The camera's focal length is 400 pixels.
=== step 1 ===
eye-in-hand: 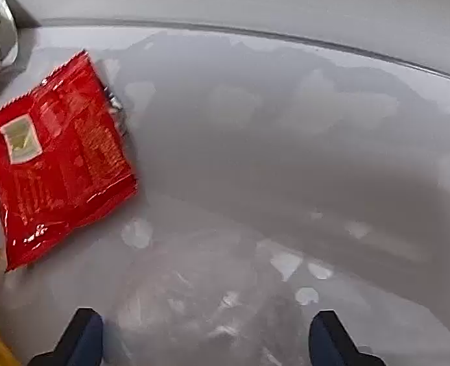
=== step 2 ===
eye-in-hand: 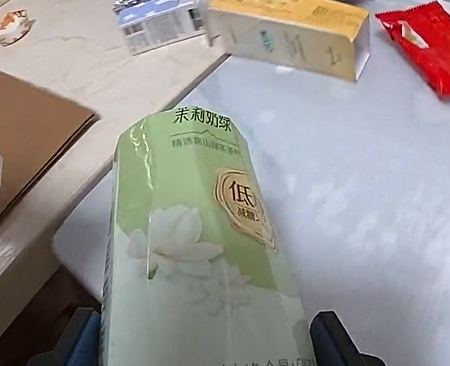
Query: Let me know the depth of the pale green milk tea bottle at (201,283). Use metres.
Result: 0.09
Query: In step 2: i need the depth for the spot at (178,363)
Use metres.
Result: 0.08
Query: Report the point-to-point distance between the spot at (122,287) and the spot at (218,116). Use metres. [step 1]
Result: 0.08
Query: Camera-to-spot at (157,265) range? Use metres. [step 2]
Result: 0.10
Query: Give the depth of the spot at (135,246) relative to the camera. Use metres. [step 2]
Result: 0.10
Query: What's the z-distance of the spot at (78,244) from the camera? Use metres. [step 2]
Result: 0.23
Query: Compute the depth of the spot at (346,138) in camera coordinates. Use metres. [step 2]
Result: 0.23
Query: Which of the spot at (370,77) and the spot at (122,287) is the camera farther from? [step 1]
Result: spot at (370,77)
